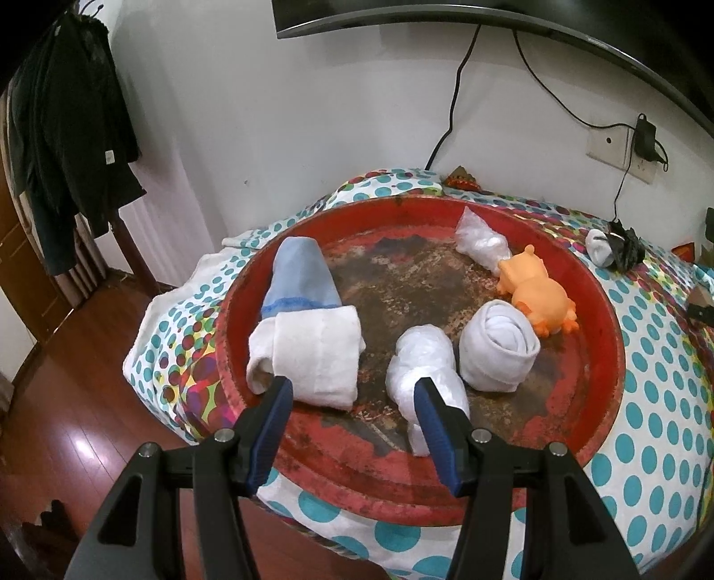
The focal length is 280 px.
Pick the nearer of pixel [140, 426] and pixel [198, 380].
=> Pixel [198, 380]
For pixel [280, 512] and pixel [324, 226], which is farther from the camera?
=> Pixel [324, 226]
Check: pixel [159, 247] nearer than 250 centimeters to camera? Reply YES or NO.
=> YES
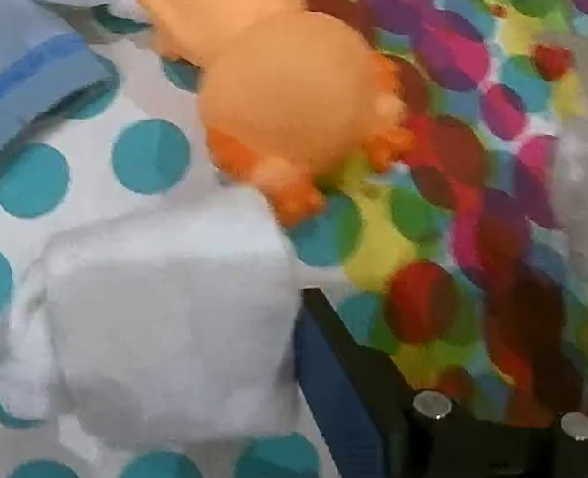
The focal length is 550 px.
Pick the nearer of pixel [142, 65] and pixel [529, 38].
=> Pixel [142, 65]
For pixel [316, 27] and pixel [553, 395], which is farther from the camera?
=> Pixel [553, 395]
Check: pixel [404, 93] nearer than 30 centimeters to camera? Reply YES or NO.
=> YES
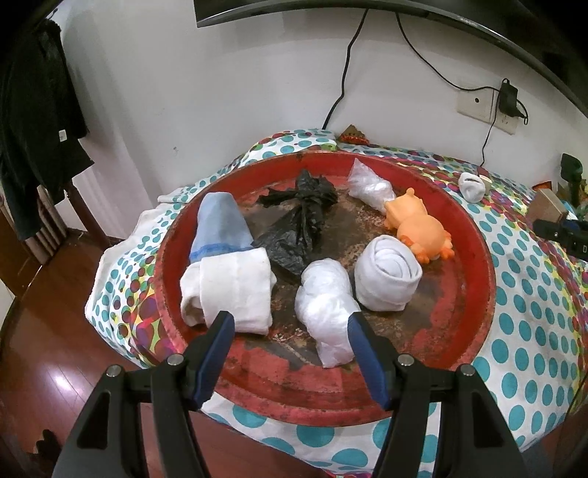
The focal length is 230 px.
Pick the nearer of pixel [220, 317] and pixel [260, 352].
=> Pixel [220, 317]
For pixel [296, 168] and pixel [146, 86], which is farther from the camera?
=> Pixel [146, 86]
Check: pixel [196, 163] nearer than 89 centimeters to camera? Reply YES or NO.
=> YES
